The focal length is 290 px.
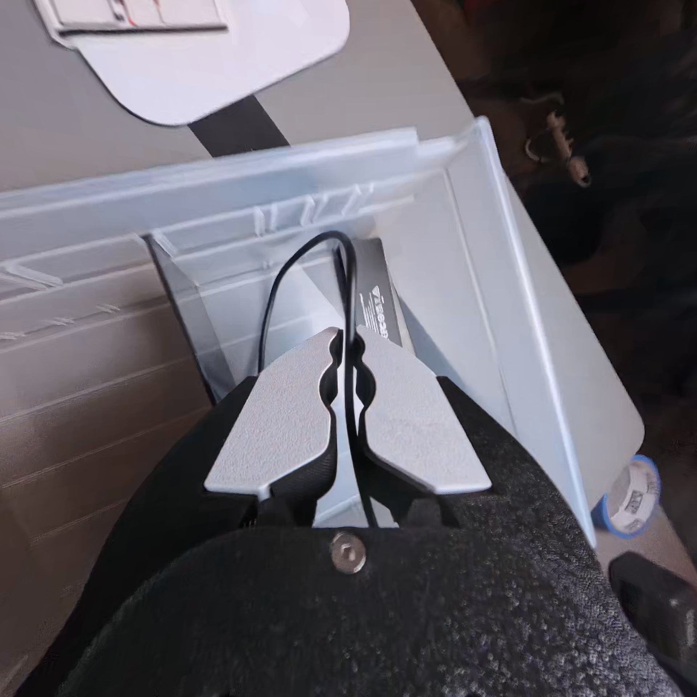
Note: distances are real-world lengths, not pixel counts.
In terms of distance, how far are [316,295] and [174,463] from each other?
0.152m

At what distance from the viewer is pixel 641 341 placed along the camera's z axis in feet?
4.698

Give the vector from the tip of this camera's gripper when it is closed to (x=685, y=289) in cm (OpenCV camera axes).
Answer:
(32.3, -4.8, 13.6)

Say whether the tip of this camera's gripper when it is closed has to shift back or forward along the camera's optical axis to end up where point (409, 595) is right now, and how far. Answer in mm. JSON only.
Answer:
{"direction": "back", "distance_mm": 99}

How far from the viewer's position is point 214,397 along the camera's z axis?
0.381 feet

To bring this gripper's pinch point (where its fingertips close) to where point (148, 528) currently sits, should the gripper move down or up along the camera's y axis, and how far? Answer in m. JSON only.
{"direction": "down", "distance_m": 0.043}

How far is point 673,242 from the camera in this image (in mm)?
1249

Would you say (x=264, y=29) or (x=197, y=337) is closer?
(x=197, y=337)

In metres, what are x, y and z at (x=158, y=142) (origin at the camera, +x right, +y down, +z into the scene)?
(-0.115, -0.125, 0.177)

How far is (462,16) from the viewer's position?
1064mm

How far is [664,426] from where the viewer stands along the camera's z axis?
149.4cm

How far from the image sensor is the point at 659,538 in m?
0.374

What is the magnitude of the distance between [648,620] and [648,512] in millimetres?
110

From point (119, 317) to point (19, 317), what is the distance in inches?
1.59

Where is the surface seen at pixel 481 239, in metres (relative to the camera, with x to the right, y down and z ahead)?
(0.064, -0.052, 0.140)

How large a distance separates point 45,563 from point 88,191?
0.208 metres

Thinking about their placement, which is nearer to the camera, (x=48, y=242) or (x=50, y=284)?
(x=48, y=242)

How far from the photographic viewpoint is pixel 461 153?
0.428 ft

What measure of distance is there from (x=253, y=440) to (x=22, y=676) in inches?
7.82

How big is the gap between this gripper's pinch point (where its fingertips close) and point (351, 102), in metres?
0.181

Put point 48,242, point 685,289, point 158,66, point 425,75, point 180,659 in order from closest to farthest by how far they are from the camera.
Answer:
point 180,659, point 48,242, point 158,66, point 425,75, point 685,289

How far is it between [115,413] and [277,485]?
6.48 inches

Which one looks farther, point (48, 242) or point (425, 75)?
point (425, 75)

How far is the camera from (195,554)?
0.050m

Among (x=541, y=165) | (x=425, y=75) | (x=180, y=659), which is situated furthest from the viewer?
(x=541, y=165)

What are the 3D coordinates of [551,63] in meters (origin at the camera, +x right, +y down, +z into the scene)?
(0.818, -1.150, 1.179)

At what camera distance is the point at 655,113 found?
1102 mm
